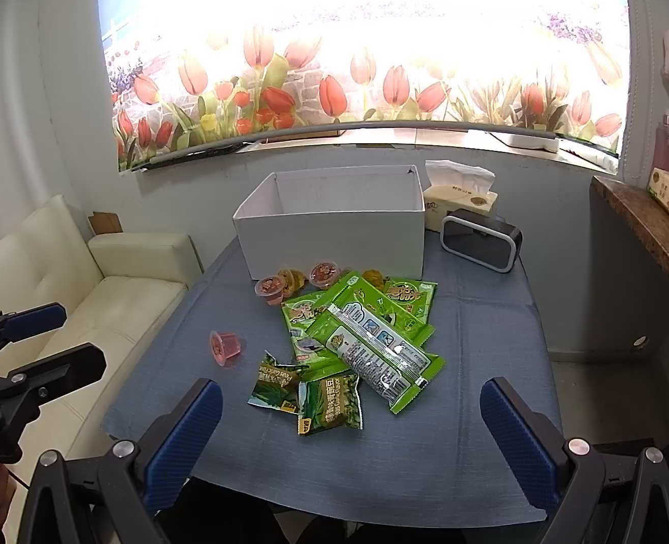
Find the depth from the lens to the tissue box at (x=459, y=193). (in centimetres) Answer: 53.8 centimetres from the camera.
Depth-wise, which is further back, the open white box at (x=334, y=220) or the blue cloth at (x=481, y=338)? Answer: I'd go with the open white box.
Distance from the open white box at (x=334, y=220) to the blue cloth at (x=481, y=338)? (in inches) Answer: Best guess: 10.1 inches.
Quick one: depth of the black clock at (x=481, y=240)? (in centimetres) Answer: It's about 46.7 centimetres away.
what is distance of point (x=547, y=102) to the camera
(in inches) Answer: 20.7 inches.
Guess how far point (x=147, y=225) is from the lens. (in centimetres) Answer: Roughly 105.5 centimetres from the viewpoint.
